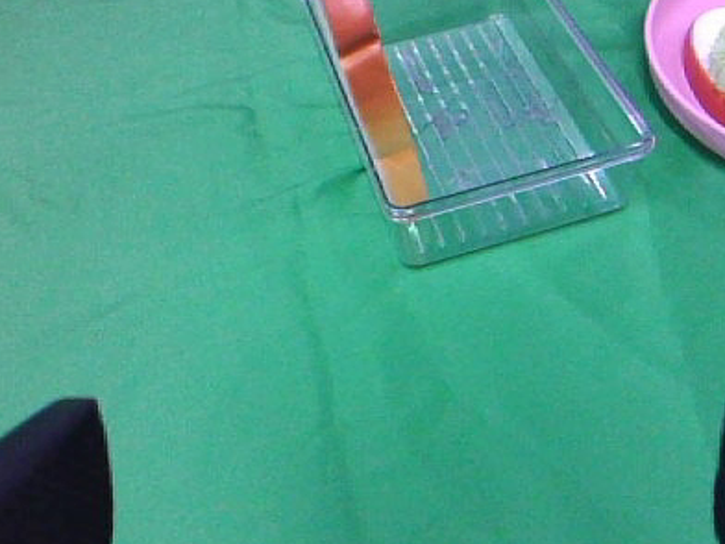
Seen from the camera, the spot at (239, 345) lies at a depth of 17 inches.
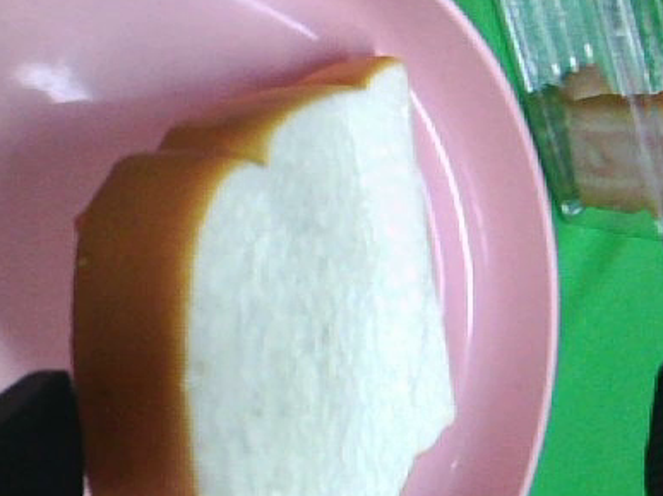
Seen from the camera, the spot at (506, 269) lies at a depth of 10 inches.
